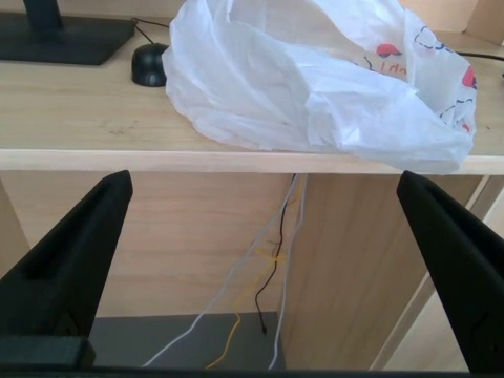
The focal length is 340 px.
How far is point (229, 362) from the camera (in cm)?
105.2
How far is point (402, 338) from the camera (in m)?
0.454
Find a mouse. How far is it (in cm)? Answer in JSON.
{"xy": [148, 64], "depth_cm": 36.2}
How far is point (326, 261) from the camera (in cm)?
71.3
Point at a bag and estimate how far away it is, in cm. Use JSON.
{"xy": [328, 72], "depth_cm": 17.1}
